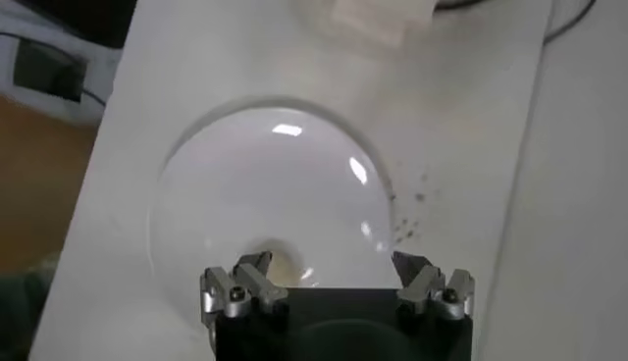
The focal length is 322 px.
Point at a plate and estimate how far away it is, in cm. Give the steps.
Pixel: (264, 185)
Opposite edges: (152, 217), (382, 191)
Size in the image = sqrt((382 - 152)^2 + (217 - 191)^2) = 231 px
True size: about 30.0 cm
Depth = focal length * true size / size in the image = 322 * 30.0 / 231 = 41.8 cm
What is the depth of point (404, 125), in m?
0.47
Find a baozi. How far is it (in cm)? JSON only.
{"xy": [279, 263], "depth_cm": 43.3}
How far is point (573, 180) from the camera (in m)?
0.41
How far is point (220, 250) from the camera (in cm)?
41.9
